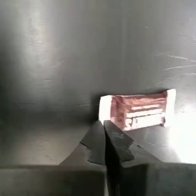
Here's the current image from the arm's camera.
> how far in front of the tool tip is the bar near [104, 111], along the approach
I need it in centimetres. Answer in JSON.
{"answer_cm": 0.6}
